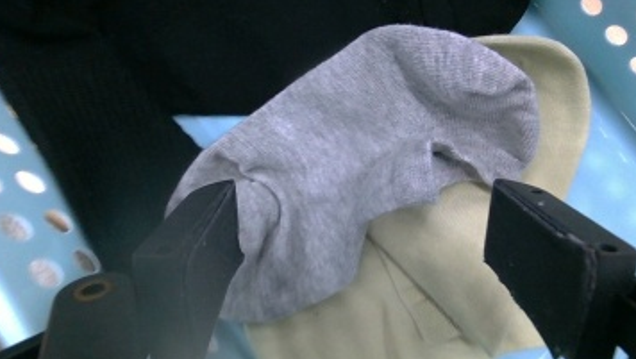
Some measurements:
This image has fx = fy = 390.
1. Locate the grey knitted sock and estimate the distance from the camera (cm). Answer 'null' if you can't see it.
x=370, y=156, 15.1 centimetres
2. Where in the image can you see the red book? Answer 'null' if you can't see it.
null
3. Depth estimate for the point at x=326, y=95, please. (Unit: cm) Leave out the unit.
14.9
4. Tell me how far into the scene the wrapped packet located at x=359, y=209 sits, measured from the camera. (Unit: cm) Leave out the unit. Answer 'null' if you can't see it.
null
